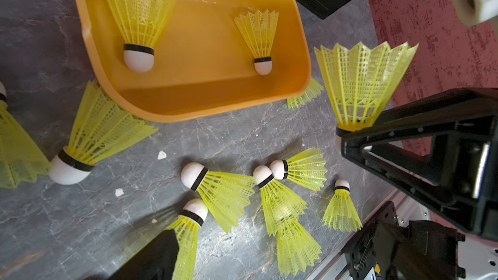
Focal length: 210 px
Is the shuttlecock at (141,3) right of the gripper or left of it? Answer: left
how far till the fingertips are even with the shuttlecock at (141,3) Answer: 156 mm
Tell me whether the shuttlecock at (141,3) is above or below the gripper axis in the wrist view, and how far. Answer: 92 mm up
